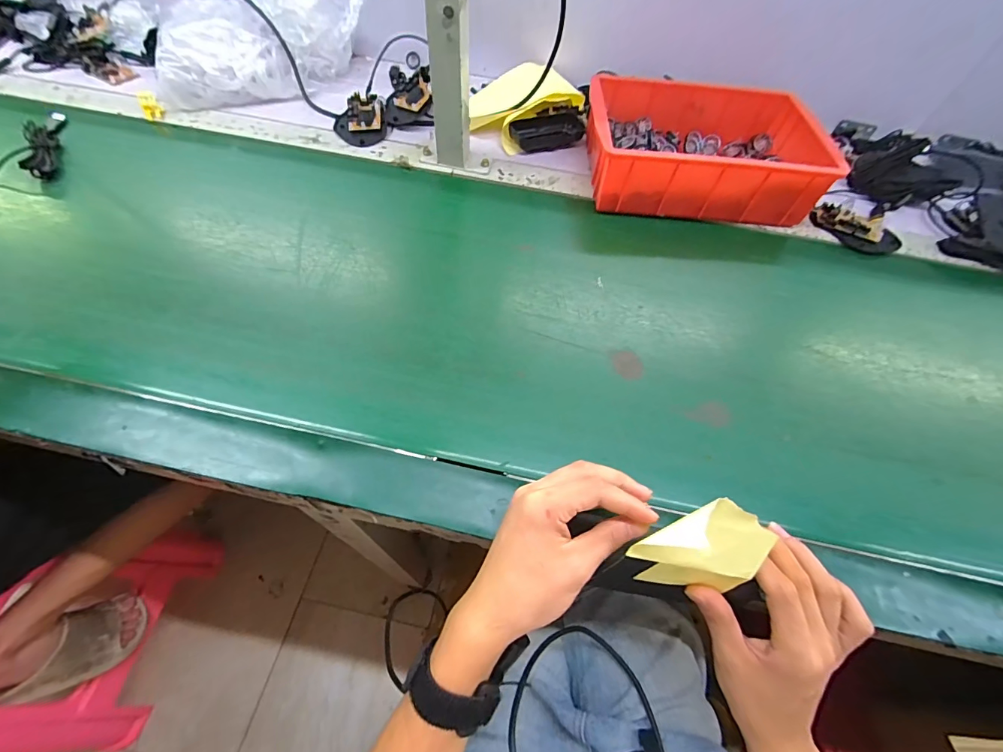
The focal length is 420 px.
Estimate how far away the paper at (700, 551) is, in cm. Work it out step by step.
Edges: (636, 580), (756, 516)
True size ≈ 8.9 cm
Size in pixels = √((756 − 636)² + (580 − 516)²) = 136 px
Depth = focal length × true size / size in pixels = 420 × 8.9 / 136 = 27.5 cm
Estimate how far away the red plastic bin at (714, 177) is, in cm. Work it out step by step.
Edges: (586, 143), (848, 166)
True size ≈ 35.5 cm
Size in pixels = √((848 − 586)² + (166 − 143)²) = 263 px
Depth = focal length × true size / size in pixels = 420 × 35.5 / 263 = 56.7 cm
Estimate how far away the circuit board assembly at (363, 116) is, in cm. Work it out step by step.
Edges: (358, 92), (358, 147)
True size ≈ 7.9 cm
Size in pixels = 147 − 92 = 55 px
Depth = focal length × true size / size in pixels = 420 × 7.9 / 55 = 60.3 cm
